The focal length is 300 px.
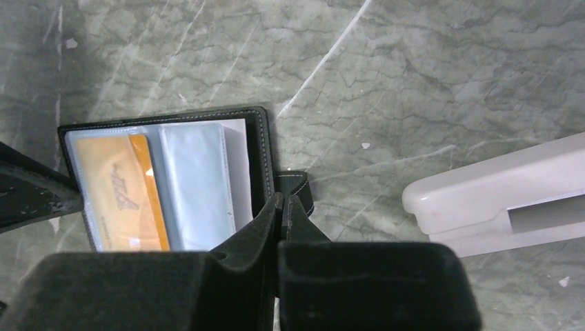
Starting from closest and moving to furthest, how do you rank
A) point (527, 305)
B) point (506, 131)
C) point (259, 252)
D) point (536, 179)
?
point (259, 252) → point (536, 179) → point (506, 131) → point (527, 305)

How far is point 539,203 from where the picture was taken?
0.432ft

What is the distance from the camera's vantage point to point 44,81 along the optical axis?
0.684ft

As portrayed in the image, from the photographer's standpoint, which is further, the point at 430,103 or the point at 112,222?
the point at 112,222

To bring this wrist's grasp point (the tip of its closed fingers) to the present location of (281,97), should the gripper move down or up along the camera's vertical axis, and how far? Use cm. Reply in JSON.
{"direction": "up", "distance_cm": 5.7}

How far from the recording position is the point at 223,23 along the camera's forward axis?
17.1 centimetres

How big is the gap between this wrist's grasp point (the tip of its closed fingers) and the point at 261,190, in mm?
40

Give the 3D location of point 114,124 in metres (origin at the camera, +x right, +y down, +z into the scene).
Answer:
(-0.121, -0.026, 0.195)

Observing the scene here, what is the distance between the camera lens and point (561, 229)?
0.133m

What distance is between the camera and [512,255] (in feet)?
0.554

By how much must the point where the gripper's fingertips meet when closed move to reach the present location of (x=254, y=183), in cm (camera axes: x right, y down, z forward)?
(-2.1, -0.7, 3.5)

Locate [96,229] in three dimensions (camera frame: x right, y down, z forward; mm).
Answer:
(-147, 48, 217)

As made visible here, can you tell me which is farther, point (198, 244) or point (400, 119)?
point (198, 244)

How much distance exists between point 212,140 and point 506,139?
0.160 metres

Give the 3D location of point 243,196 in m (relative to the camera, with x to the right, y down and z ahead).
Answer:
(-0.034, 0.020, 0.185)

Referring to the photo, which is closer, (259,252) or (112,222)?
(259,252)

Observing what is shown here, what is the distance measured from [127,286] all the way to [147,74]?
0.189 m

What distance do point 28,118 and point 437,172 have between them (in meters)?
0.286

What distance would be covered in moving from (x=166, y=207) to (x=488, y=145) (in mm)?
196

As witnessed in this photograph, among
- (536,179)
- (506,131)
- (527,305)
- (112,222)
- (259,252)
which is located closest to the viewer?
(259,252)

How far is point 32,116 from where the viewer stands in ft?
0.718

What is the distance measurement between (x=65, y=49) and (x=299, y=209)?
0.652 ft

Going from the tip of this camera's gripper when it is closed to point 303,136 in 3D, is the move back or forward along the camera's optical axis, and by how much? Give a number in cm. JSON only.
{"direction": "forward", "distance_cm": 2.9}

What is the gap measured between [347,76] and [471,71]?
2.45 inches

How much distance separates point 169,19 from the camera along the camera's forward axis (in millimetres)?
178

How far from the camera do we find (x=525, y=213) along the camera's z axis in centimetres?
13.6

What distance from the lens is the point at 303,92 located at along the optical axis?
0.171 meters
